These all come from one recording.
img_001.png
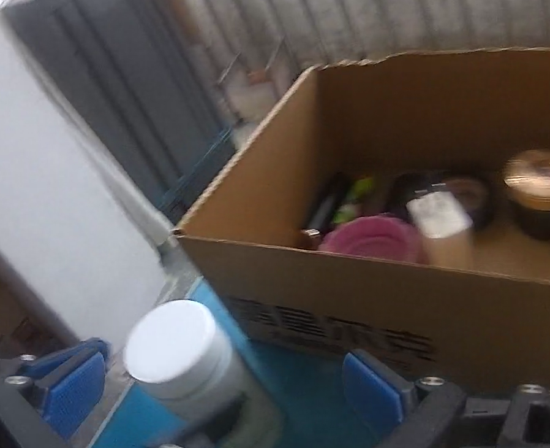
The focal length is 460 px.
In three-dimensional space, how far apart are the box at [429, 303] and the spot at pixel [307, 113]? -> 25 centimeters
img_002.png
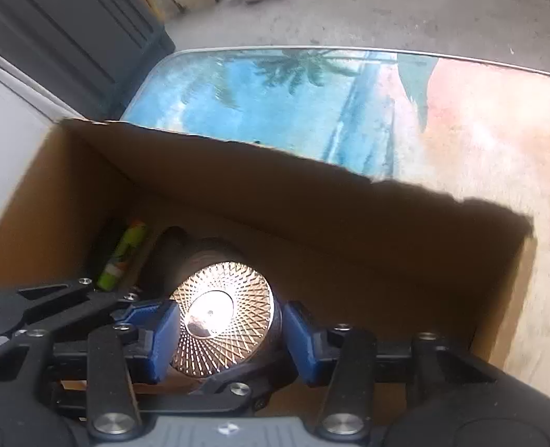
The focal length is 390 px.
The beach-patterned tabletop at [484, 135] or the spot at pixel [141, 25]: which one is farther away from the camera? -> the spot at pixel [141, 25]
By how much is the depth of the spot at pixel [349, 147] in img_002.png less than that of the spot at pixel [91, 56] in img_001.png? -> 76 centimeters
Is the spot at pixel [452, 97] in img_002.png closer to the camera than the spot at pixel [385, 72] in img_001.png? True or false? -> true
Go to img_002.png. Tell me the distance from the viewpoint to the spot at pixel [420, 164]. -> 29 centimeters
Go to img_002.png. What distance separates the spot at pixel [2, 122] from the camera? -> 84 centimeters
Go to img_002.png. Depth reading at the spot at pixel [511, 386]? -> 7 centimeters
